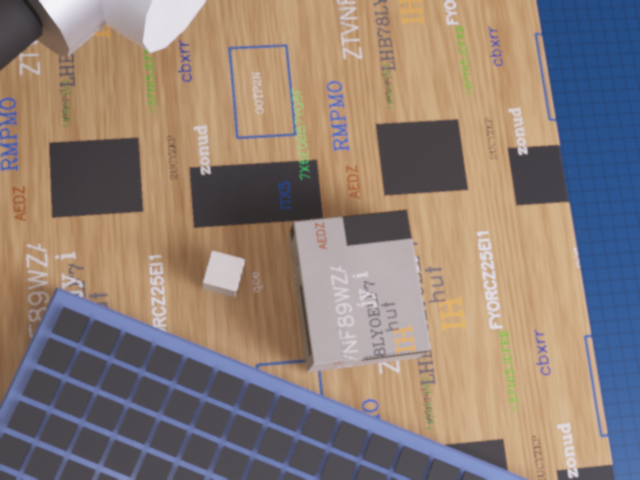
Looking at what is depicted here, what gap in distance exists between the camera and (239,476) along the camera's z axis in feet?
1.879

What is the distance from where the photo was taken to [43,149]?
0.624 metres

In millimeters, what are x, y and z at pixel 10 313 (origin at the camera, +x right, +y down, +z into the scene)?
(-179, 43, 597)

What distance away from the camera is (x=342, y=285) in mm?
587

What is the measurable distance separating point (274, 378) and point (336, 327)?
4.8cm

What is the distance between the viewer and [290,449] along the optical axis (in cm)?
58.2

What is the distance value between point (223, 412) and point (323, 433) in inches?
2.28

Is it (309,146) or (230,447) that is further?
(309,146)

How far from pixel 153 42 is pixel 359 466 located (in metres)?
0.265

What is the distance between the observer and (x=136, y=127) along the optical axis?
2.079ft

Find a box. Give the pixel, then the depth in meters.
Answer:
(357, 290), 0.587 meters

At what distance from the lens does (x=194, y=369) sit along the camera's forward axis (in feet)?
1.917

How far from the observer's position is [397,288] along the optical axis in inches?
23.23

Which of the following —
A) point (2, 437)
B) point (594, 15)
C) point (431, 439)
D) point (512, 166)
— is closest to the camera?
point (2, 437)

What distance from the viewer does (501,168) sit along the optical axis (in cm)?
65.4

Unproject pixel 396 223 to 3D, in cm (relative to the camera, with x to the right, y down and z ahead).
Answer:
(4.5, -1.0, 60.0)

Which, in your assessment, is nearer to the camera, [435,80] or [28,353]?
[28,353]

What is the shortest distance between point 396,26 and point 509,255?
0.545ft
